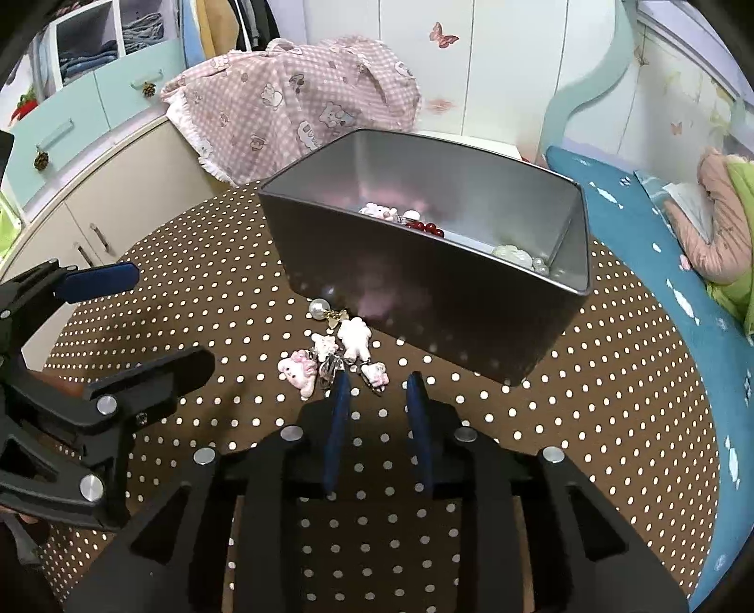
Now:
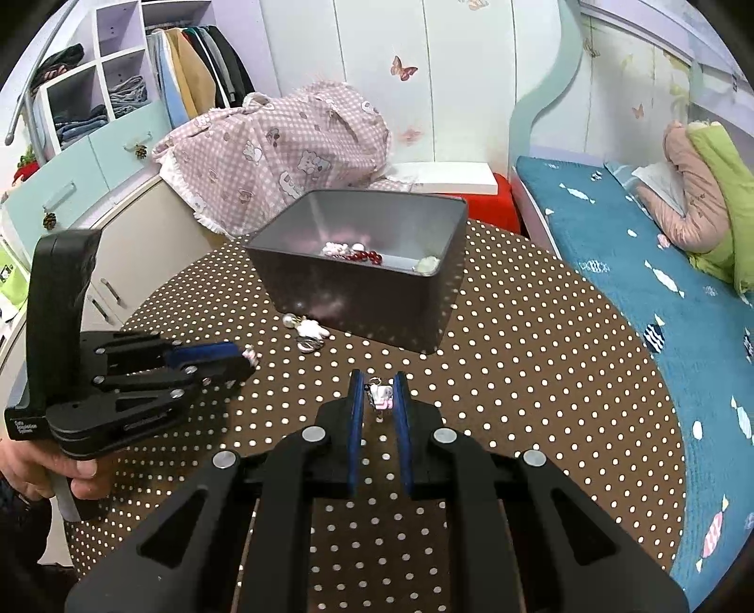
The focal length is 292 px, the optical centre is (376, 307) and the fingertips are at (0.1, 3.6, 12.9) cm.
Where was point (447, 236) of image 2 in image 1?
[551, 222]
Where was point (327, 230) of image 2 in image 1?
[370, 186]
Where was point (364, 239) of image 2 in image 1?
[419, 205]
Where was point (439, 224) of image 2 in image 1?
[523, 202]
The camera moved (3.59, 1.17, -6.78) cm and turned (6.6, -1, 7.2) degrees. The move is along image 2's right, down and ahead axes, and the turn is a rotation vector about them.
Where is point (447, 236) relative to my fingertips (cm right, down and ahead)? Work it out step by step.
Match in image 1: (551, 222)
Lens distortion: too large to triangulate
Depth by eye ≈ 22.4 cm
Right of the camera ≈ 5.7 cm
Down from the camera ≈ -5.7 cm
Offset = (right, down, depth) − fingertips = (5.7, -5.7, 22.4) − (0.1, 3.6, 12.9) = (5.6, -9.3, 9.5) cm
Between the fingers? no
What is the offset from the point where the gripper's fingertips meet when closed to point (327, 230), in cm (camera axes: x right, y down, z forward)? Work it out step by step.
Match in image 1: (370, 186)
Lens distortion: small
Without the rotation = (370, 186) rotated by (-6.6, 1, -7.2) degrees = (363, 225)
Parallax in x = 363 − 327 = 36 px
Pixels from centre = 363 − 376 = -13 px
Depth = (focal length × move right − pixels from centre × move ahead) ÷ parallax = (292 × 3.59 − (-13) × (-6.78)) ÷ 36 = (1048.28 − 88.14) ÷ 36 = 960.14 ÷ 36 = 26.7 cm
Right of the camera ≈ -4.7 cm
Down from the camera ≈ -7.2 cm
Offset = (right, down, depth) − fingertips = (-4.7, -7.2, 26.7) − (0.1, 3.6, 12.9) = (-4.8, -10.8, 13.8) cm
Between the fingers? no
